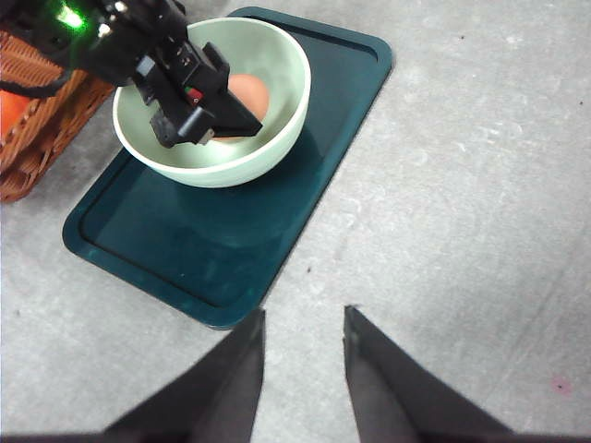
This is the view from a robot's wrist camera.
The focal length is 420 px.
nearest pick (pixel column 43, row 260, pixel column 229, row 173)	Pixel column 229, row 173
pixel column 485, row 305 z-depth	26 centimetres
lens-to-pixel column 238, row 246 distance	29 centimetres
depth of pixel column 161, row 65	23 centimetres
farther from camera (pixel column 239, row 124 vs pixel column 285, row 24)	Pixel column 285, row 24
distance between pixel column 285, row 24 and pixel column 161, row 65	19 centimetres
